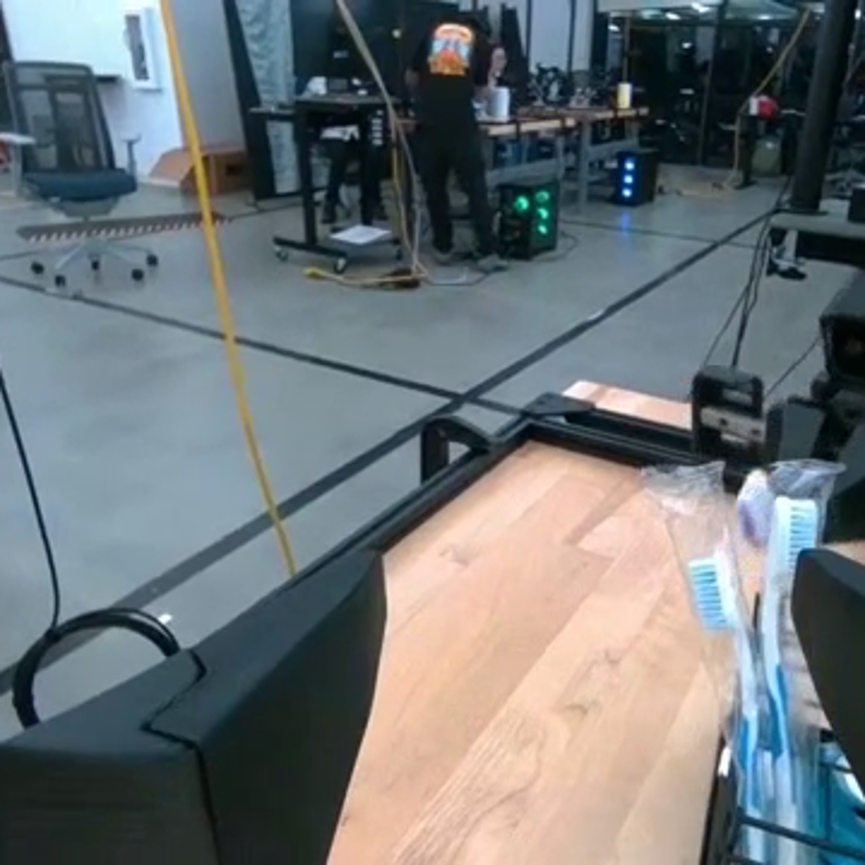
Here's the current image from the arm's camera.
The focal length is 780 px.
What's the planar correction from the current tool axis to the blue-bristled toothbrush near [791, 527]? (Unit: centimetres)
right: 9.8, down: 8.0
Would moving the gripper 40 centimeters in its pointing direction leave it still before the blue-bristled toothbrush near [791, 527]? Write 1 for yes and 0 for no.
0
